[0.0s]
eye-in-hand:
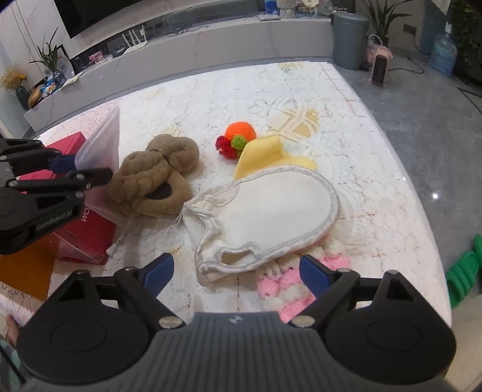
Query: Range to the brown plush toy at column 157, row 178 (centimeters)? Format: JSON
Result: {"estimate_cm": 23.9}
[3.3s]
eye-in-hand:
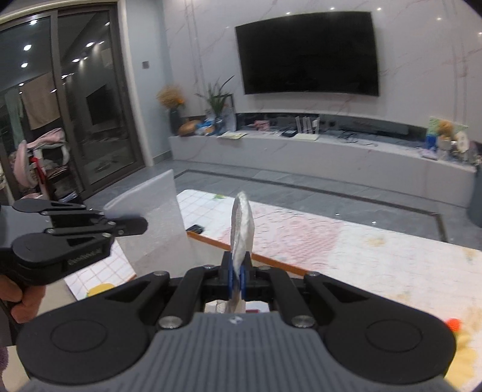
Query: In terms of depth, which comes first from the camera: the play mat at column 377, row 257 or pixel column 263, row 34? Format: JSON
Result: {"estimate": "play mat at column 377, row 257"}
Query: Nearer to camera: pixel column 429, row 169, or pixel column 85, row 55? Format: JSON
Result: {"estimate": "pixel column 429, row 169"}
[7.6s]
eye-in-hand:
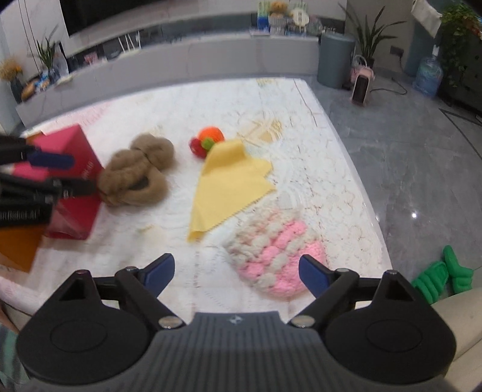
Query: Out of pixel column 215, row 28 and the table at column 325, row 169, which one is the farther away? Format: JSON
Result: {"estimate": "pixel column 215, row 28"}
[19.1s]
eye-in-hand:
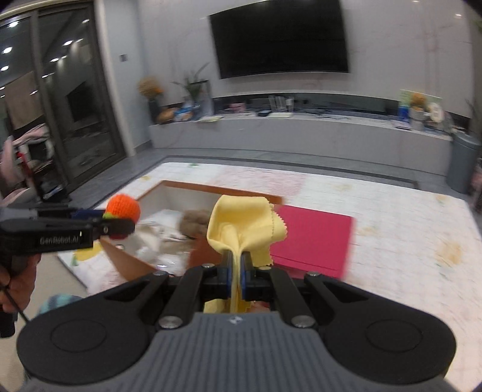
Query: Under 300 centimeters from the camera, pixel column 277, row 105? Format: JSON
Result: {"estimate": true}
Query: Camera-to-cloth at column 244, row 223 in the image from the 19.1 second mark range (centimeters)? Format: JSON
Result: {"estimate_cm": 14.8}
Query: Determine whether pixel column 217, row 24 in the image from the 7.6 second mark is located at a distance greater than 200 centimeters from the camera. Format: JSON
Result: {"estimate": false}
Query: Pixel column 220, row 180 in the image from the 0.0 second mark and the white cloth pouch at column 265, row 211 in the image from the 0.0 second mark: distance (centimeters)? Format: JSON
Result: {"estimate_cm": 7.7}
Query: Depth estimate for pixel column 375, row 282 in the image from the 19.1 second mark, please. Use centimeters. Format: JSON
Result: {"estimate_cm": 31.9}
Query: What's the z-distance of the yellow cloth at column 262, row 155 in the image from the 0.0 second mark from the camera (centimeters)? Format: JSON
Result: {"estimate_cm": 26.2}
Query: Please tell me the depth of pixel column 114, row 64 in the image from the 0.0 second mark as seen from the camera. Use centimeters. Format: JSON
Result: {"estimate_cm": 130.6}
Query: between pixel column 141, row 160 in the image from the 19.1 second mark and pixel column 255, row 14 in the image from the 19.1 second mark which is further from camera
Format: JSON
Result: {"estimate": "pixel column 141, row 160 in the image from the 19.1 second mark"}
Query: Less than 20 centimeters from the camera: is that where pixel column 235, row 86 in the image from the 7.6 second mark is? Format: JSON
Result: {"estimate": false}
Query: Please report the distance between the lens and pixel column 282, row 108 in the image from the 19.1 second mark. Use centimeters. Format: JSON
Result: {"estimate_cm": 183.2}
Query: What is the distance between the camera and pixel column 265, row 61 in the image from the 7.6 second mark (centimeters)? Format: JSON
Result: {"estimate_cm": 140.7}
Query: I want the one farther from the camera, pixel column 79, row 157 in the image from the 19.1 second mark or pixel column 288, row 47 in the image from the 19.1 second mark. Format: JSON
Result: {"estimate": "pixel column 79, row 157 in the image from the 19.1 second mark"}
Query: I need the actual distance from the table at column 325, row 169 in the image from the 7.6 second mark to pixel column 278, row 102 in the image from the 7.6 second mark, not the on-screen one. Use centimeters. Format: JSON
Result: {"estimate_cm": 20.6}
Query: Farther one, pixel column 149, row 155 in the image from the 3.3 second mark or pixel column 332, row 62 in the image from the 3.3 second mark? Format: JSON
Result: {"estimate": "pixel column 149, row 155 in the image from the 3.3 second mark"}
